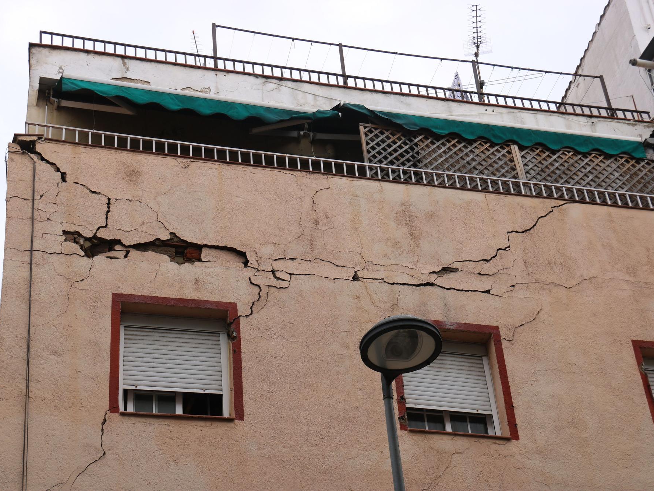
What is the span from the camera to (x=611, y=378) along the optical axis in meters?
9.42

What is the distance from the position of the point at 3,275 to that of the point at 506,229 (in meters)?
5.65

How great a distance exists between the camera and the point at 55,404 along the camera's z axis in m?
7.66

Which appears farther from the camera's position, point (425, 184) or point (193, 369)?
point (425, 184)

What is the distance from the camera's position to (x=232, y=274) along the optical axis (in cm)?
905

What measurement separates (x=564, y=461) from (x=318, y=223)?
3.59 metres

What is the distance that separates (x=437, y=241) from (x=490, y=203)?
3.28 feet

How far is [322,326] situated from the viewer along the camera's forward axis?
8.98 m

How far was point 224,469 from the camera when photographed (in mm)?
7770

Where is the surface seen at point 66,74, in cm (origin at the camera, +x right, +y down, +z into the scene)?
(-322, -211, 1085)

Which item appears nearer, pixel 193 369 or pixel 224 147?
pixel 193 369

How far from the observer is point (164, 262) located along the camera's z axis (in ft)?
29.2

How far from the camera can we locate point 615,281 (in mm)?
10318

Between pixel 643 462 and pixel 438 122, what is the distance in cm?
520

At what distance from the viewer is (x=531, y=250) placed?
10349 mm

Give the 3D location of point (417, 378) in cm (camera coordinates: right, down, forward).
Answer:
(94, 138, 915)

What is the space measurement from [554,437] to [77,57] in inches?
299

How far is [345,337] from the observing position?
899cm

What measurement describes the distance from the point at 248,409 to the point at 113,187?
9.36 feet

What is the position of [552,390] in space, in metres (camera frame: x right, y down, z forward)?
(2.35, 1.51, 9.18)
